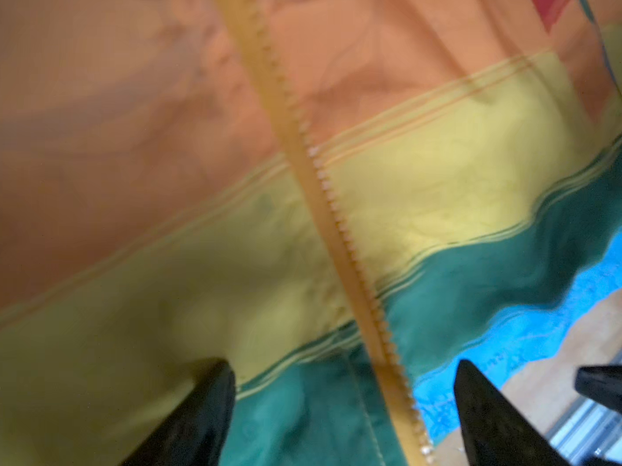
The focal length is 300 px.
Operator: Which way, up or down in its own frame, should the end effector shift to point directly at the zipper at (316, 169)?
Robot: It's up.
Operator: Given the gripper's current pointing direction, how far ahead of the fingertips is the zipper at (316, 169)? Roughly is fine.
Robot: 1 in ahead.
